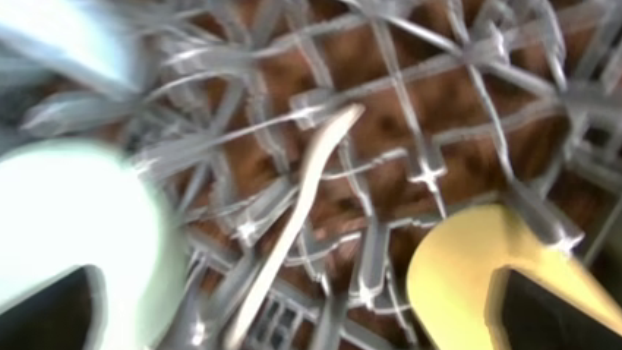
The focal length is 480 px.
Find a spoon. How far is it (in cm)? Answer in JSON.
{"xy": [302, 205], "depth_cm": 24.7}
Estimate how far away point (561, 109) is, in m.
0.232
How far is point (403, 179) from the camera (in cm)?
25.8
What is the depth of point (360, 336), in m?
0.262
